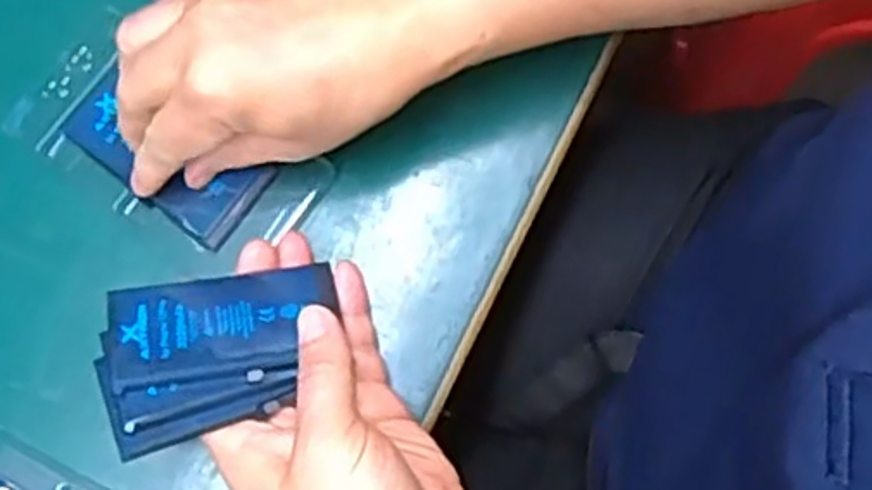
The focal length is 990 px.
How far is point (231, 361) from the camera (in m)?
0.362
